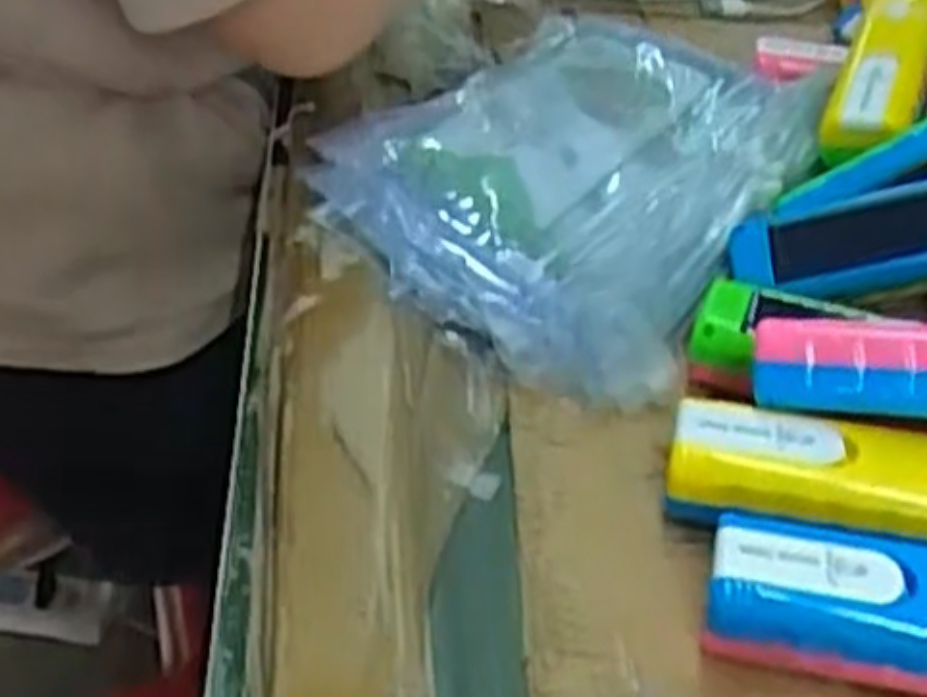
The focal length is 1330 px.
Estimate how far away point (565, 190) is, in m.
0.601
